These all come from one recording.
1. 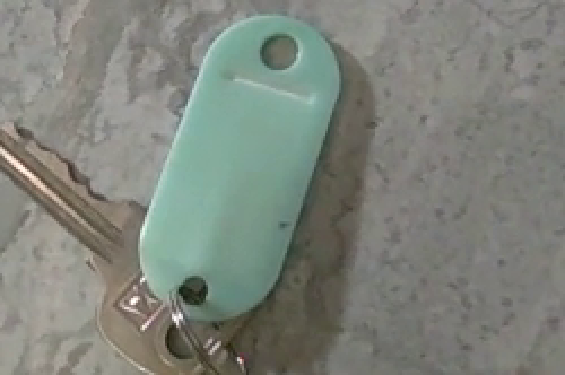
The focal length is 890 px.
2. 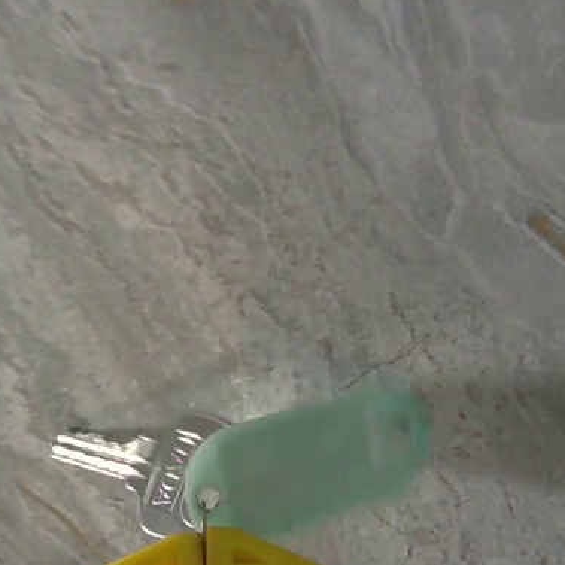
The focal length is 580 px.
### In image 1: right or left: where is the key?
left

